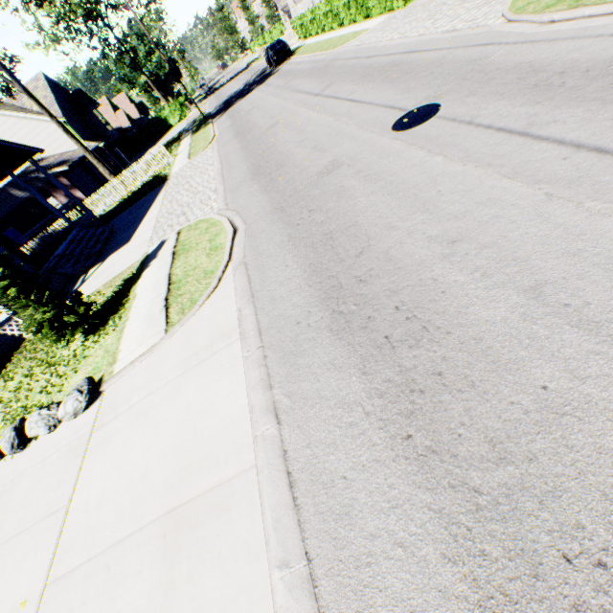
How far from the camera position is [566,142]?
14.2ft

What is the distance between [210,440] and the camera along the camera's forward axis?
13.1 feet

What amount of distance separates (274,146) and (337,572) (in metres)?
12.4

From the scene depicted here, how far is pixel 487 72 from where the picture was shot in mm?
6957

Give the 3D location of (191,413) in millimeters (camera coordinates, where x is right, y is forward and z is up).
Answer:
(-1689, 4484, -1563)

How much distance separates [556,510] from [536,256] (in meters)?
2.51

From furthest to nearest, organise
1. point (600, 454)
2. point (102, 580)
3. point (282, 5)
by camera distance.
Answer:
1. point (282, 5)
2. point (102, 580)
3. point (600, 454)

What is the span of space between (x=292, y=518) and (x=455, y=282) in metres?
3.13

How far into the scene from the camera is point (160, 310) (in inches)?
279

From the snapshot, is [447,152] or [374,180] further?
[374,180]

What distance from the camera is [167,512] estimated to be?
11.7 ft

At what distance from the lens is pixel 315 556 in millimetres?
2637

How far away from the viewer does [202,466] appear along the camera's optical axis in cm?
377

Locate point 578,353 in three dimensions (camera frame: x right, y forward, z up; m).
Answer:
(2.35, 2.65, -0.41)

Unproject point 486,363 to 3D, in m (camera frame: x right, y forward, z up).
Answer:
(1.73, 2.96, -0.55)

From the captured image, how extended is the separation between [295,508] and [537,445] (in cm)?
217

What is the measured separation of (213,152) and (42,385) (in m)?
13.9

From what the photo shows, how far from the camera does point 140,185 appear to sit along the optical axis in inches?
909

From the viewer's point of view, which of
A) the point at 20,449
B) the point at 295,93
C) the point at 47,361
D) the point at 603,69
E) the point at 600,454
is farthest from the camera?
the point at 295,93

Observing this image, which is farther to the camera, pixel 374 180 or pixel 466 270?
pixel 374 180

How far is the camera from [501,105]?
5.76m

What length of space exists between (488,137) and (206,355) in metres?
6.14

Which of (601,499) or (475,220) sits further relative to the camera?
(475,220)
